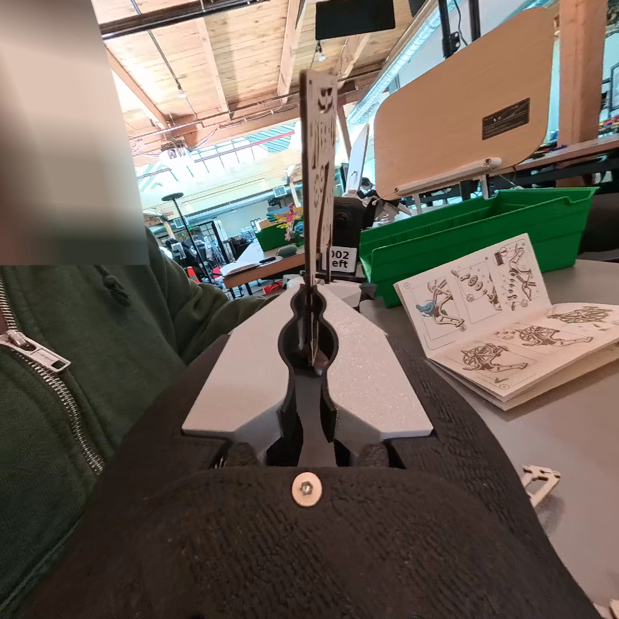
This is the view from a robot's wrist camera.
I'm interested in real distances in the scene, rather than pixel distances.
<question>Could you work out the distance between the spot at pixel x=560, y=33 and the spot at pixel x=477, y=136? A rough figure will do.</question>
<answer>Close to 270 centimetres.</answer>
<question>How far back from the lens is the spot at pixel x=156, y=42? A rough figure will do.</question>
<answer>That's 336 centimetres.</answer>
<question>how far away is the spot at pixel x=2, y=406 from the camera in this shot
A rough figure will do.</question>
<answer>13 centimetres.</answer>
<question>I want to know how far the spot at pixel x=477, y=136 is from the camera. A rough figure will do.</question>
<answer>50 centimetres or so.</answer>
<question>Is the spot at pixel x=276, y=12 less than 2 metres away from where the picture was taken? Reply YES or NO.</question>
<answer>NO</answer>
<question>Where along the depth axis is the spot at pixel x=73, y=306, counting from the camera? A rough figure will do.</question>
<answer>The spot at pixel x=73, y=306 sits about 20 centimetres away.</answer>
